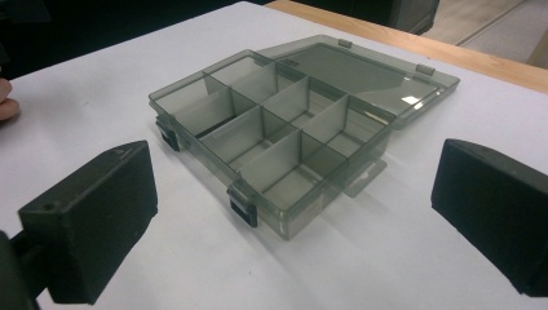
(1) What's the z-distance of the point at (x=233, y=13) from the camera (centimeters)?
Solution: About 54 centimeters.
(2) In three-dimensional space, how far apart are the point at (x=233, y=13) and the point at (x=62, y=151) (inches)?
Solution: Straight line: 16 inches.
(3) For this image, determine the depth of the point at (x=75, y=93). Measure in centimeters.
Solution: The point at (x=75, y=93) sits about 37 centimeters away.
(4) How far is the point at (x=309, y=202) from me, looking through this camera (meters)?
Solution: The depth is 0.18 meters.
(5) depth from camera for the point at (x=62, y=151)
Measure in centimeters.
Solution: 29 centimeters.
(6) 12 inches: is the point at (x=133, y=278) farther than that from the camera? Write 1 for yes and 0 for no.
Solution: 0
